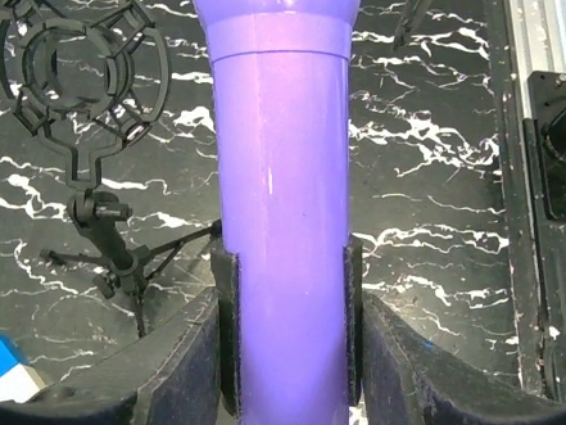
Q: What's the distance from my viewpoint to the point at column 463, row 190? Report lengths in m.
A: About 0.554 metres
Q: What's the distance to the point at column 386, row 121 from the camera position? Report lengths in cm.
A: About 58.3 centimetres
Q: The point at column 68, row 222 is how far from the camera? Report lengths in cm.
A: About 50.9 centimetres
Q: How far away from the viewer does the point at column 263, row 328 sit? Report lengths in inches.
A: About 4.7 inches
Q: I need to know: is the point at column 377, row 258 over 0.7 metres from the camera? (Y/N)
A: N
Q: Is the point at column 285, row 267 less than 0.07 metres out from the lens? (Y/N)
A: N
